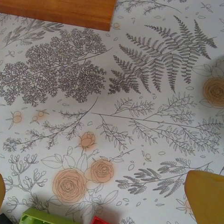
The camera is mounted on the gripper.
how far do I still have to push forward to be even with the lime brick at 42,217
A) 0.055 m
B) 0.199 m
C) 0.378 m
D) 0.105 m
A
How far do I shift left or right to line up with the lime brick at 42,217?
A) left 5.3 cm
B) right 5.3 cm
A
